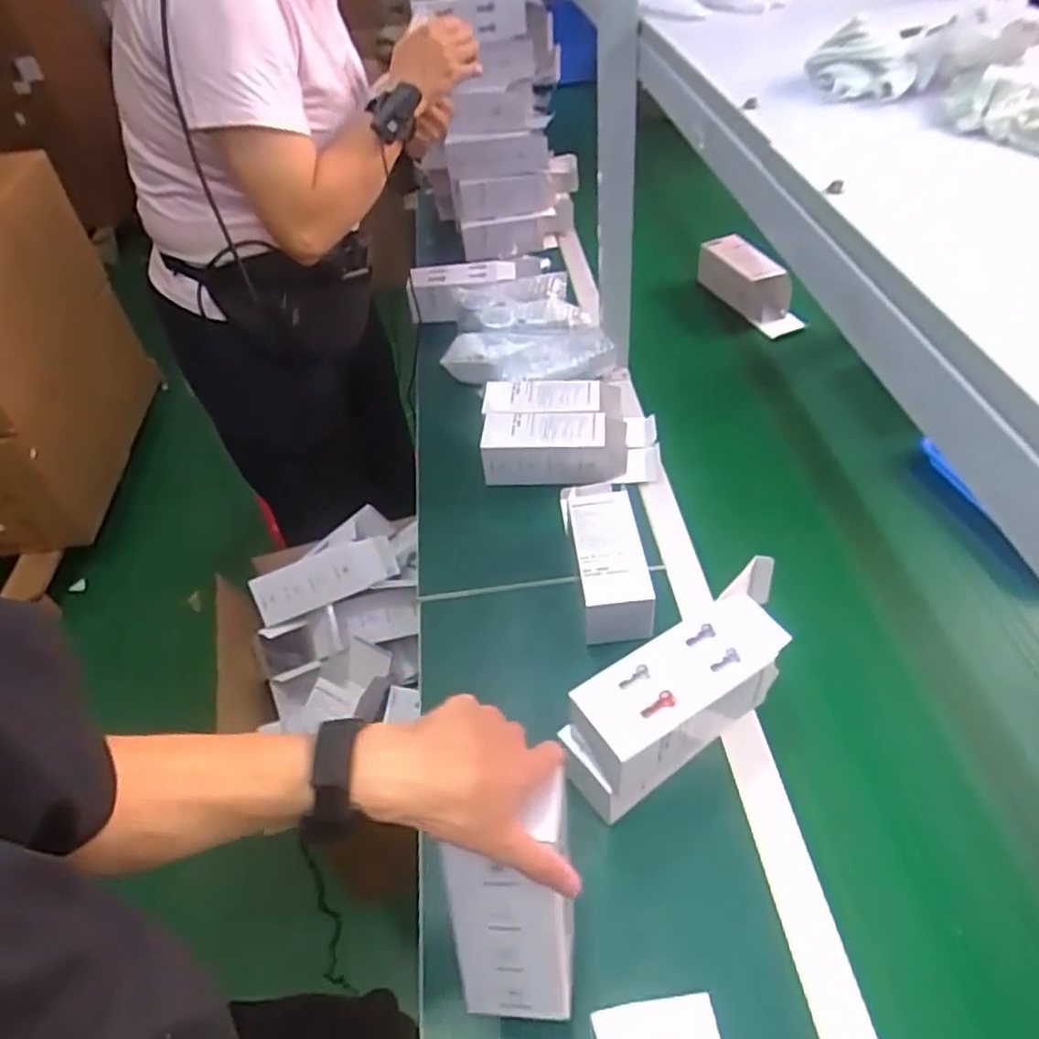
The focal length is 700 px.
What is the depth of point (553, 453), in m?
0.942
